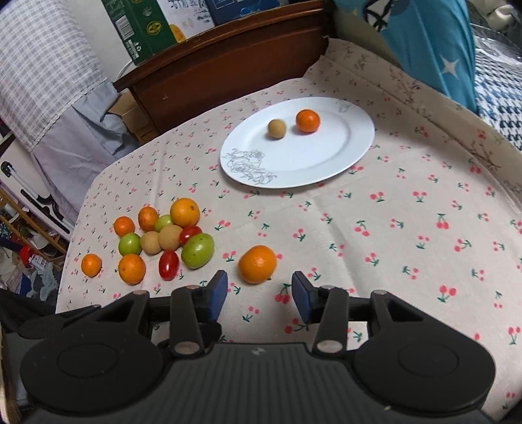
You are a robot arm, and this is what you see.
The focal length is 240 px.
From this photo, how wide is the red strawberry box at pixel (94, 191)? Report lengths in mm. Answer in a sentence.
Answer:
I can't see the red strawberry box here.
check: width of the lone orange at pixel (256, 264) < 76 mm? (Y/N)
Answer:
Y
